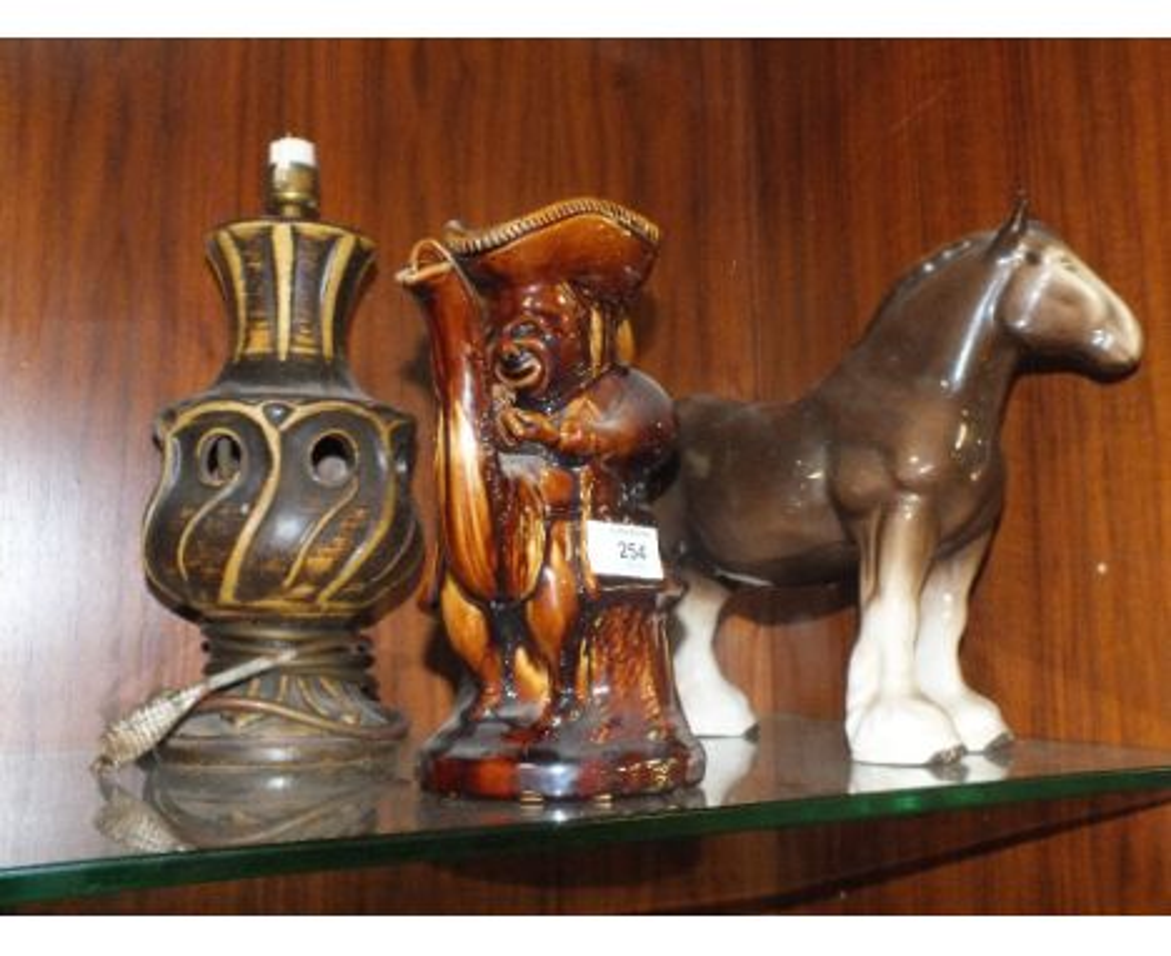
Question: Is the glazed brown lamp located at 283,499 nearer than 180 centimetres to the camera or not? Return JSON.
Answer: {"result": true}

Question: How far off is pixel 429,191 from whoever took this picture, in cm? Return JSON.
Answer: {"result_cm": 109.7}

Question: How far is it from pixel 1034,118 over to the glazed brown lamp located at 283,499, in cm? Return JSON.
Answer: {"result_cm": 39.7}

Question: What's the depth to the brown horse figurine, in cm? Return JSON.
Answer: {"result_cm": 90.0}

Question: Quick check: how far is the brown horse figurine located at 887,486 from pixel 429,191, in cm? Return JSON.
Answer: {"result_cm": 33.2}

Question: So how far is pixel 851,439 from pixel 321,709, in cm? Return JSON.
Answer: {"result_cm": 26.4}

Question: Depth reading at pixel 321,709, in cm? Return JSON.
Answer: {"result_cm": 90.3}

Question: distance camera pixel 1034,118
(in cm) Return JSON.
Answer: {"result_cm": 97.3}

